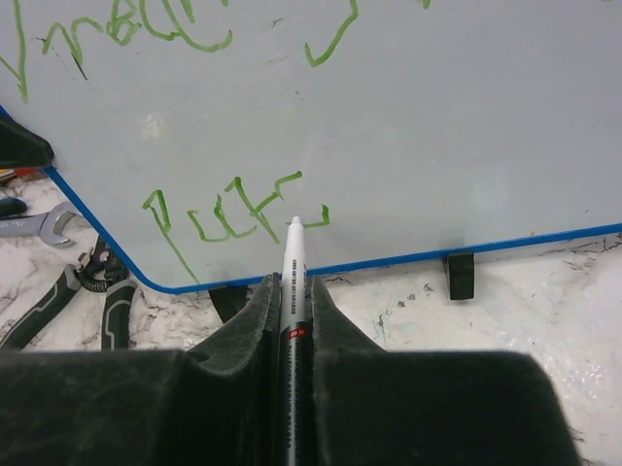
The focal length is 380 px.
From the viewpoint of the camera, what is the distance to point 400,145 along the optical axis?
0.169 metres

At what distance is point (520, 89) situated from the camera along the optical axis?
148 millimetres

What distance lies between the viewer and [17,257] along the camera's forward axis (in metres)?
0.340

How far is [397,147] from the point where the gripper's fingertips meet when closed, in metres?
0.076

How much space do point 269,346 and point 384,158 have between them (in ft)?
0.371

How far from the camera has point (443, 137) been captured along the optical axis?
6.47 inches

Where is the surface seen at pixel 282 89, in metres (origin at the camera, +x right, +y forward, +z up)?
(-0.013, 0.156, 0.060)

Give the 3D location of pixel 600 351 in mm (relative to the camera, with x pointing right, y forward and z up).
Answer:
(145, 191, -59)

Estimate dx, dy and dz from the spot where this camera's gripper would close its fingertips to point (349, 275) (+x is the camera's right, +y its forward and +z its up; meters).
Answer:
(0.028, 0.096, -0.006)

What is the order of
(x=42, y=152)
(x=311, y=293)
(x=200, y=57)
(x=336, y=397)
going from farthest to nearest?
1. (x=42, y=152)
2. (x=200, y=57)
3. (x=311, y=293)
4. (x=336, y=397)

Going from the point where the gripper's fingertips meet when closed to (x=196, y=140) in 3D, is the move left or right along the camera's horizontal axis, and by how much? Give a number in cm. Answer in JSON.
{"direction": "left", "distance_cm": 4.9}

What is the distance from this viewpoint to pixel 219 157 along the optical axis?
18.3cm

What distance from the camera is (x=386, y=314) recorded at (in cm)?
22.9

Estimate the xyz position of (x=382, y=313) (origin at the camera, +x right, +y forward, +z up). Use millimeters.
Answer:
(41, 230, -47)

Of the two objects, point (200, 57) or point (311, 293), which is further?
point (200, 57)

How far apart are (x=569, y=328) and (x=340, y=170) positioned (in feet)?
0.482

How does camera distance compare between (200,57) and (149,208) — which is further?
(149,208)

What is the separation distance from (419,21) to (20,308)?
0.362 m

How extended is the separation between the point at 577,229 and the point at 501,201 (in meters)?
0.048

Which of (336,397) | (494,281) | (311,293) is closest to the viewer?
(336,397)

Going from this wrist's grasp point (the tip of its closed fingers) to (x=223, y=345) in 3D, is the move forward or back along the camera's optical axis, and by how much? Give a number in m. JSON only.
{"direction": "back", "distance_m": 0.065}

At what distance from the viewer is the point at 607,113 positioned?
0.500 ft

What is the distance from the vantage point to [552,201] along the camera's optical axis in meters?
0.184

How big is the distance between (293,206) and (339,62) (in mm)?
76

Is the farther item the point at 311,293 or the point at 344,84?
the point at 344,84

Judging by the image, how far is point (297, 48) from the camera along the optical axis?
5.69 inches
